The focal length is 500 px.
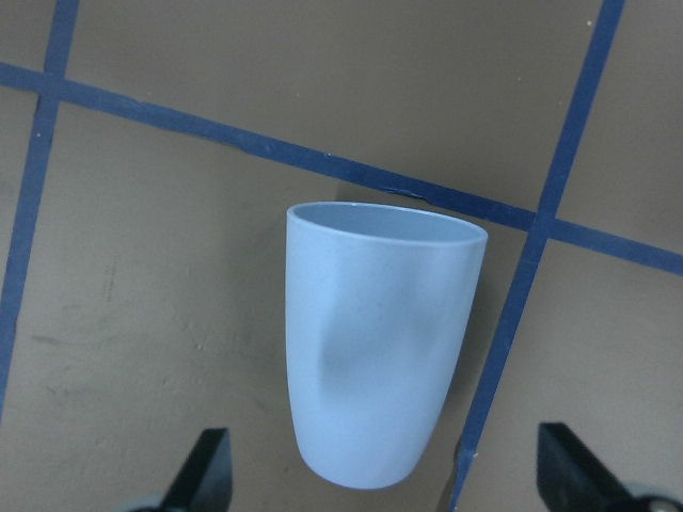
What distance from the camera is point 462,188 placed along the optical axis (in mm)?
232

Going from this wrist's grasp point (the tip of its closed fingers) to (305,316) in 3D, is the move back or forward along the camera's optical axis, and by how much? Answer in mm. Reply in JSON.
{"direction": "forward", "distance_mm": 24}

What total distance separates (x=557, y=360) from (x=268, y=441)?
0.495ft

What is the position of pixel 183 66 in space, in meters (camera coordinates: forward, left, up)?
(0.221, 0.071, 0.085)

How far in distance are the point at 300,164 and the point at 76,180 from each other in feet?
0.340

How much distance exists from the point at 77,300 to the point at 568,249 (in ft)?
0.778

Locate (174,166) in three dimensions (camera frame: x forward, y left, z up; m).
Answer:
(0.228, 0.077, 0.042)

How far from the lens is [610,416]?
0.252 m

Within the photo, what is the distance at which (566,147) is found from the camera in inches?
9.04

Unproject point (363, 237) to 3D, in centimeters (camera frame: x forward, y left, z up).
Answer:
(16.1, -0.7, 0.7)

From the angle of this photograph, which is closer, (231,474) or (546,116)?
(231,474)

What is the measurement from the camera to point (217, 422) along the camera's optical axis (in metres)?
0.250

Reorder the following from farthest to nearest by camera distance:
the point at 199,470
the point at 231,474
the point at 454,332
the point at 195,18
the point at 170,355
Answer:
1. the point at 170,355
2. the point at 195,18
3. the point at 454,332
4. the point at 231,474
5. the point at 199,470

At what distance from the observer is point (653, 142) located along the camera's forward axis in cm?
23.0

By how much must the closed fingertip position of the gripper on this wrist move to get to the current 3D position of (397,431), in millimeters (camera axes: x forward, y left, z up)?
(26, -8, -8)

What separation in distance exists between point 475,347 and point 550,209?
0.075 meters

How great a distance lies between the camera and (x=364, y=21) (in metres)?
0.219

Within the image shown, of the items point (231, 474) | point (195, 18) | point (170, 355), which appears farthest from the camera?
point (170, 355)

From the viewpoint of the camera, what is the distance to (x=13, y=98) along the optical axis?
0.222 meters

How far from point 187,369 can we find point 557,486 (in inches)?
6.91

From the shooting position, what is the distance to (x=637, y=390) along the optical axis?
250mm

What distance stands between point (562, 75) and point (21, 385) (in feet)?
0.978

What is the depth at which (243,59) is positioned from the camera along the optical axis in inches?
8.70

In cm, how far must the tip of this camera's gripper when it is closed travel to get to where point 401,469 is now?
4.8

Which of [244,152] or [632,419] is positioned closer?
[244,152]

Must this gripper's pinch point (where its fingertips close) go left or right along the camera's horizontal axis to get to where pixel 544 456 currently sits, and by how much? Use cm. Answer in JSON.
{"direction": "right", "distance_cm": 4.5}
